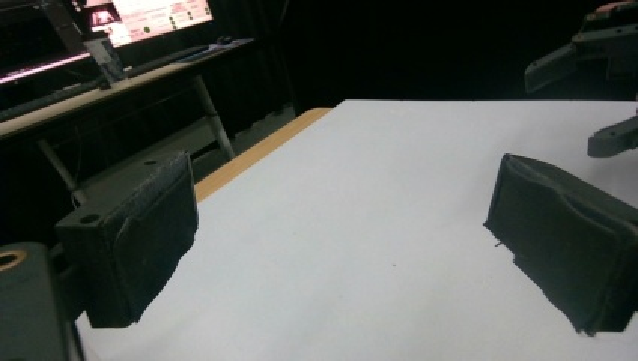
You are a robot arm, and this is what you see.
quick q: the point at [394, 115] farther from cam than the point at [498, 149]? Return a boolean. true
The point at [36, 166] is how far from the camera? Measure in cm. 161.3 cm
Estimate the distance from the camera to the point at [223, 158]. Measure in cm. 221.0 cm
